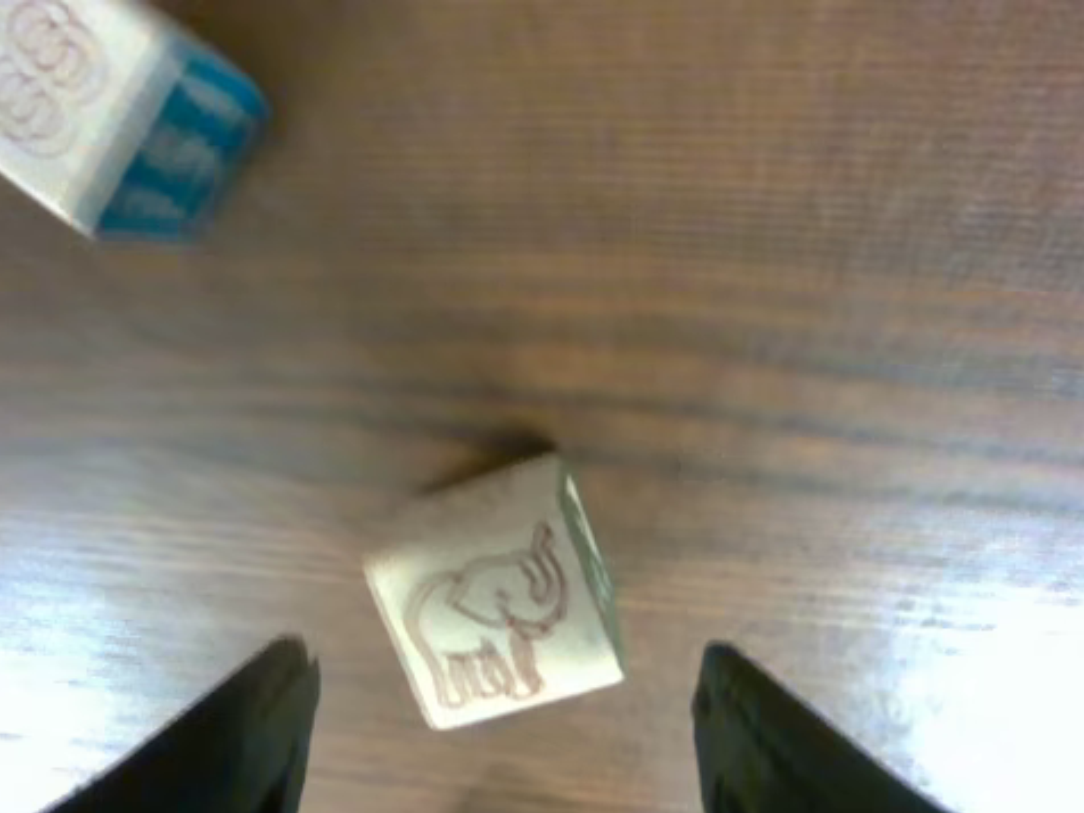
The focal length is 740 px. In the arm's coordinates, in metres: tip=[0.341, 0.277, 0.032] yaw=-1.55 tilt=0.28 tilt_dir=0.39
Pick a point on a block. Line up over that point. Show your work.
Block: at (488, 570)
Where the gripper would land: (506, 637)
Error right in the picture ≈ -0.003 m
Error up in the picture ≈ 0.010 m
Picture right, in the arm's axes = (cos(yaw), sin(yaw)) = (cos(-1.55), sin(-1.55)) = (0.021, -1.000)
Picture up, in the arm's axes = (-sin(yaw), cos(yaw)) = (1.000, 0.021)
Move = error right × picture right + error up × picture up = -0.003 × (0.021, -1.000) + 0.010 × (1.000, 0.021) = (0.010, 0.003) m
New position = tip + move = (0.341, 0.277) + (0.010, 0.003) = (0.351, 0.280) m
Distance to move = √(0.010² + 0.003²) = 0.010 m
Lined up to begin with (within 0.02 m)? 0.010 < 0.02, so yes
